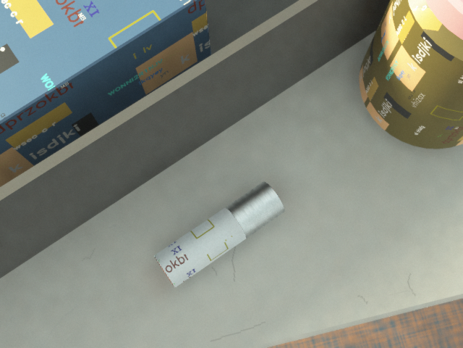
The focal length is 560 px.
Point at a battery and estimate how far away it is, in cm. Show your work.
Position in the image: (220, 233)
Edge pixels: (164, 271), (277, 194)
Span in the image = √((277 − 164)² + (271 − 194)²) = 137 px
Actual span ≈ 6.5 cm
Depth = focal length × actual span ÷ span in the image = 560 × 6.5 ÷ 137 = 26.6 cm
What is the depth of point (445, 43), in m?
0.22
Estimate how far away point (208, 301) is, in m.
0.27
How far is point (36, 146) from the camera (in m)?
0.26
